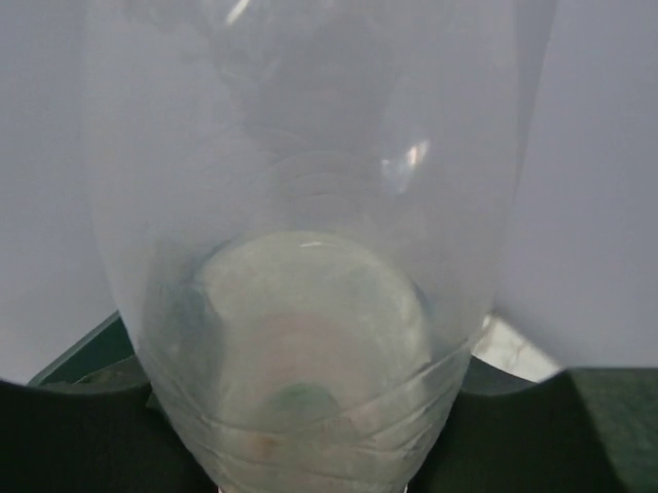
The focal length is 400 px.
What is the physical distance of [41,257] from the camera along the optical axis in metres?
0.47

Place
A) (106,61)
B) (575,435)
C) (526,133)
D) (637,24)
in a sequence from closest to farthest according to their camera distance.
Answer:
(575,435) < (106,61) < (637,24) < (526,133)

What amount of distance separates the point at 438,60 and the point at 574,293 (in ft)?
1.56

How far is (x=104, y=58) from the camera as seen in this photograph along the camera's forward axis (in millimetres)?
395

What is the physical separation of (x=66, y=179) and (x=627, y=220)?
2.490 feet

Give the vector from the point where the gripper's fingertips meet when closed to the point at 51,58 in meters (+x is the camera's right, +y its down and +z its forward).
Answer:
(-0.261, -0.204, 0.232)

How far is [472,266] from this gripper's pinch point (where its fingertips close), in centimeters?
74.9

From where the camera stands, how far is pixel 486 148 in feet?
2.34

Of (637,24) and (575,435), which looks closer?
(575,435)

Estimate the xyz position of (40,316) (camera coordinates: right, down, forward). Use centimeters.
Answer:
(-36.8, 8.2, 50.2)

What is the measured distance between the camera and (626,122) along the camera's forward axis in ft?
1.86

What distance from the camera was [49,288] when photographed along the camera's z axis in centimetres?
49.0

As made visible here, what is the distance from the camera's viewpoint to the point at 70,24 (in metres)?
0.37

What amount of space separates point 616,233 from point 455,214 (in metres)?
0.25

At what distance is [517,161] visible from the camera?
77.1cm

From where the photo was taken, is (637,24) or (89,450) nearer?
(89,450)

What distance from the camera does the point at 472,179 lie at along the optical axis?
0.73 m

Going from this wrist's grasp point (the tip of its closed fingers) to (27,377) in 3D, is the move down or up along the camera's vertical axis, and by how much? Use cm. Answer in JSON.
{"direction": "down", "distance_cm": 15.0}

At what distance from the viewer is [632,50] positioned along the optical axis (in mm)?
536

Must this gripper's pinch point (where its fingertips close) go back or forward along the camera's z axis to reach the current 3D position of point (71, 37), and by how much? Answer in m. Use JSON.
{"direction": "forward", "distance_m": 0.229}

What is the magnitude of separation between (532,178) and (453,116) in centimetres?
21.0

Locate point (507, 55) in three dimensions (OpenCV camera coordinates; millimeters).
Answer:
(284, -318, 648)

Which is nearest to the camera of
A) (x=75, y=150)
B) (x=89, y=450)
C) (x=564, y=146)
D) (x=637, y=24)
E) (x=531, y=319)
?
(x=89, y=450)

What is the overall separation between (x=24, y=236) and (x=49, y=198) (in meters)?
0.06

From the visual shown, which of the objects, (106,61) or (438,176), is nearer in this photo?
(106,61)

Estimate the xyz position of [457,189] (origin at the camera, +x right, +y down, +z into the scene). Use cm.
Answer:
(22.3, -11.1, 71.9)

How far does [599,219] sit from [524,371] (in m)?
0.31
